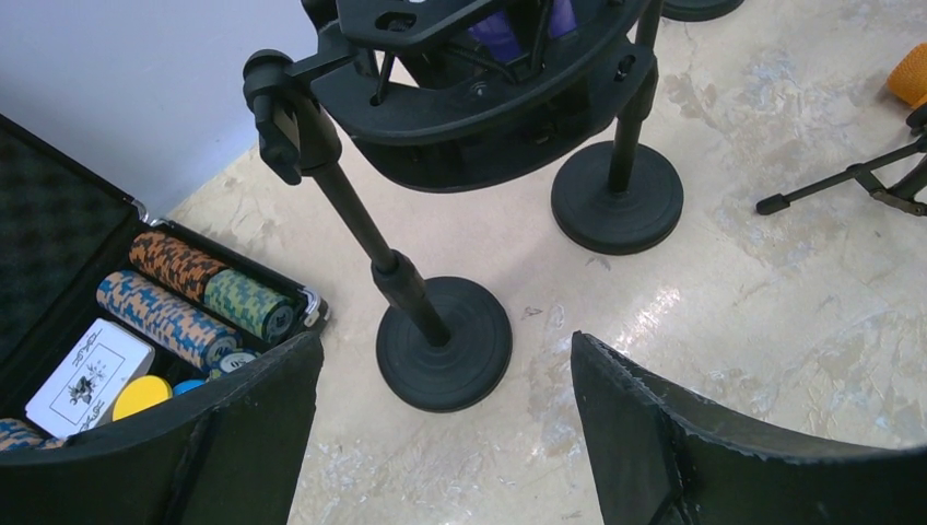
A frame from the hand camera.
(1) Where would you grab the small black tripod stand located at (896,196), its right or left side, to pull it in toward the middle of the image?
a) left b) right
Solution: a
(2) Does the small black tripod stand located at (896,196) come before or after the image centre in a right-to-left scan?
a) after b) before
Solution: b
